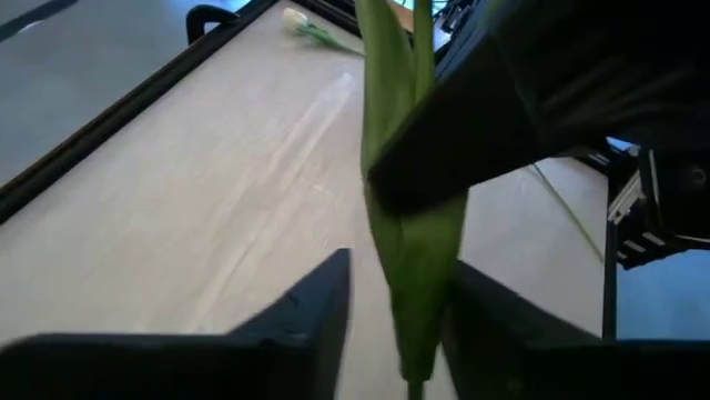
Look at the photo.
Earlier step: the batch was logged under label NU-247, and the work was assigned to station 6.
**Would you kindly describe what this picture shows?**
A green plant stem with leaves is held upright near black gripper parts above a pale, dark-edged surface, where a white flower lies in the background.

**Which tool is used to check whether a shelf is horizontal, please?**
A spirit level

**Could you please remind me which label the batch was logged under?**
The batch was logged under label NU-247.

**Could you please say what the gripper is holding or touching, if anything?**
A green, leafy plant stem

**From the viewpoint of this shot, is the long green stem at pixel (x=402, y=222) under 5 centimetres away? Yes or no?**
No.

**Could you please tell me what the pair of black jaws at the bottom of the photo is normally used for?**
Gripping and holding objects

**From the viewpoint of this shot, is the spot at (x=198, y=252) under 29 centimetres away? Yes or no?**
No.

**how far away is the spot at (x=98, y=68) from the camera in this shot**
156.3 centimetres.

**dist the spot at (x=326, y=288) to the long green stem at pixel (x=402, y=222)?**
2.7 centimetres.

